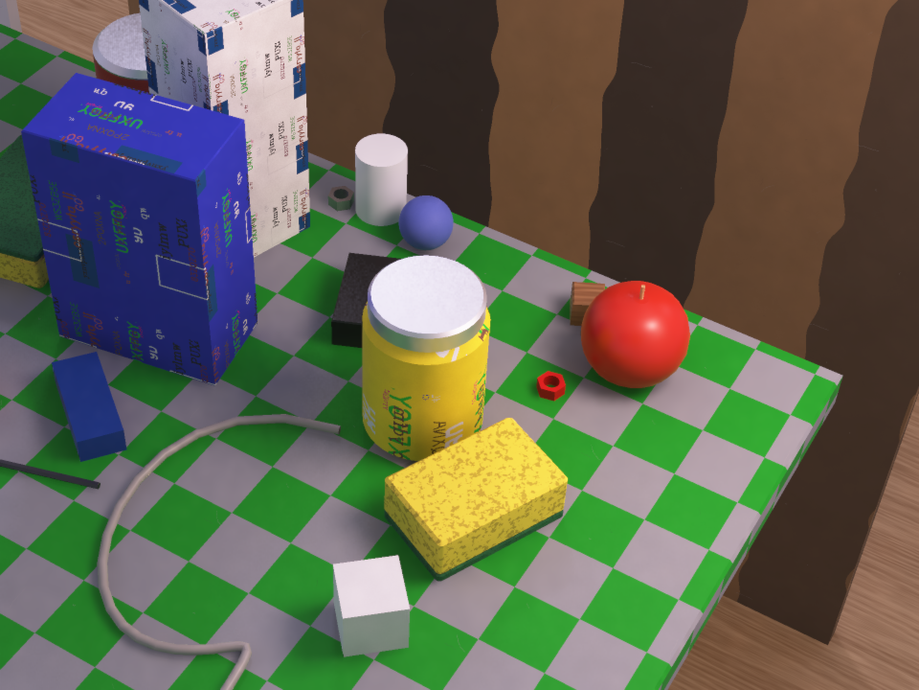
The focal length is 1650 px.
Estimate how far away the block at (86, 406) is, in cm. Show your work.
Physical span ≈ 2.9 cm
Edges: (65, 413), (112, 398)
Apparent span = √((112 - 65)² + (413 - 398)²) = 49 px
Distance = focal length × physical span / apparent span = 1650 × 2.9 / 49 = 97.7 cm
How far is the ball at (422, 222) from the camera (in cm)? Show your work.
Physical span ≈ 3.6 cm
Edges: (399, 222), (453, 222)
Apparent span = 453 - 399 = 54 px
Distance = focal length × physical span / apparent span = 1650 × 3.6 / 54 = 110.0 cm
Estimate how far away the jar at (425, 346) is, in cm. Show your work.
Physical span ≈ 12.1 cm
Edges: (425, 256), (425, 457)
Apparent span = 457 - 256 = 201 px
Distance = focal length × physical span / apparent span = 1650 × 12.1 / 201 = 99.3 cm
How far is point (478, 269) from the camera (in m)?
1.117
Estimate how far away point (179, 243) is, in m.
0.954
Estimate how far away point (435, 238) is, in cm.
110.7
